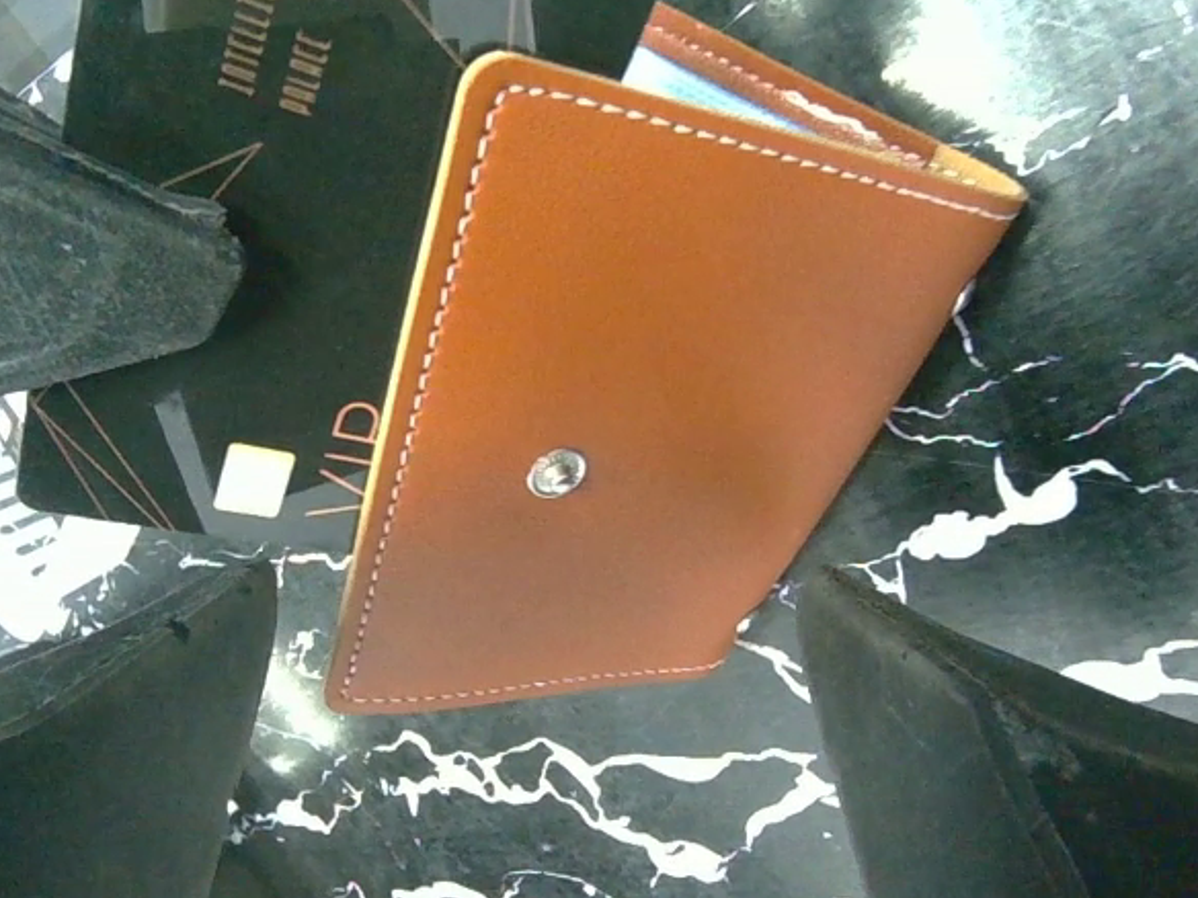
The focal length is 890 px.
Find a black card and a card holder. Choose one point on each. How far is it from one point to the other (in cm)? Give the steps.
Black card: pixel (263, 85), depth ≈ 9.1 cm
Card holder: pixel (698, 265), depth ≈ 11.0 cm
Difference across the image ≈ 5.0 cm
Depth difference = 11.0 − 9.1 = 1.9 cm
Total distance = √(difference across the image² + depth difference²) = √(5.0² + 1.9²) = 5.3 cm
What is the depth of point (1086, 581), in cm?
14.3
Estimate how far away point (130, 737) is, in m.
0.099
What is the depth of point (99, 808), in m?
0.092
